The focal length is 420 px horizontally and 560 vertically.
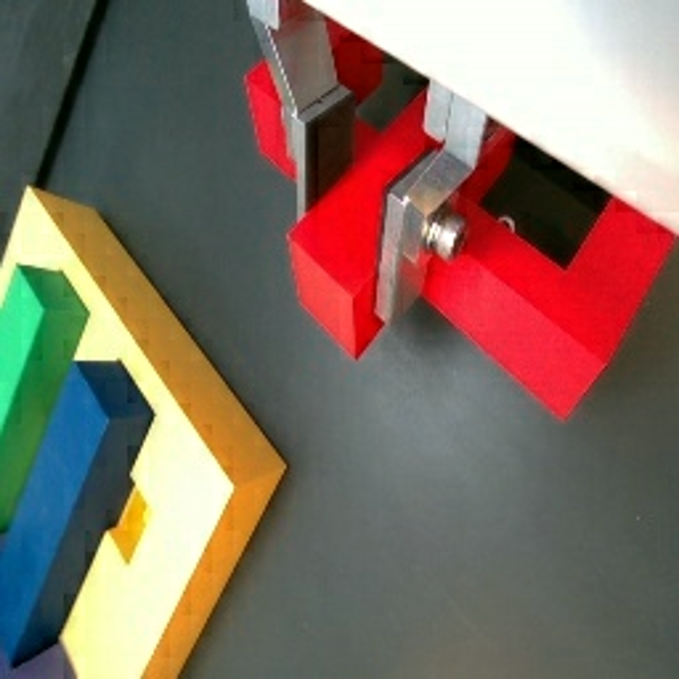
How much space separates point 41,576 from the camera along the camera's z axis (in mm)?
225

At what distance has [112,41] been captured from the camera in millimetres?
338

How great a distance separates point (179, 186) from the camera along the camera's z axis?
30.0 centimetres

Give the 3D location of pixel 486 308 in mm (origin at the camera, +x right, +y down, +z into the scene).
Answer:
(55, -9, 147)

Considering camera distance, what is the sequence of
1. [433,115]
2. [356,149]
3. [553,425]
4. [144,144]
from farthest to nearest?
1. [144,144]
2. [553,425]
3. [356,149]
4. [433,115]

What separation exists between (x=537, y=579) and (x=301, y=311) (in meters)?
0.16

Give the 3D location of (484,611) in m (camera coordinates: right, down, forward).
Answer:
(0.075, 0.100, 0.203)

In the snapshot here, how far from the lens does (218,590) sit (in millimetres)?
261

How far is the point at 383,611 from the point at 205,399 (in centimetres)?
13.4

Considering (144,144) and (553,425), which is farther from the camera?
(144,144)

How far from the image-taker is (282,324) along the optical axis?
0.849 ft

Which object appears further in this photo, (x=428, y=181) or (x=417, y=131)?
(x=417, y=131)

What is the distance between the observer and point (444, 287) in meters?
0.16

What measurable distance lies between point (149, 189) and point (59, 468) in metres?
0.17

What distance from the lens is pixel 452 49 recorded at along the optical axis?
0.07 metres

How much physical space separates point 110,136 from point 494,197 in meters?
0.30

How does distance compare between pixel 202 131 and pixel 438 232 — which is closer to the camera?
pixel 438 232

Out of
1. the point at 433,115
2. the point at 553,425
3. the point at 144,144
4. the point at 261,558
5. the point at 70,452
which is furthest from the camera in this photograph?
the point at 144,144

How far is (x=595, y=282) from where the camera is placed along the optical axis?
0.447 feet

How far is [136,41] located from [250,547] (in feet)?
0.99

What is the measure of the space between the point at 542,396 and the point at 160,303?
246mm

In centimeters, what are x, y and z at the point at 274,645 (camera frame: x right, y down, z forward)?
(-3.5, 14.0, 25.4)

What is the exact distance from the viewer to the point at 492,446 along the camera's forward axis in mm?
204
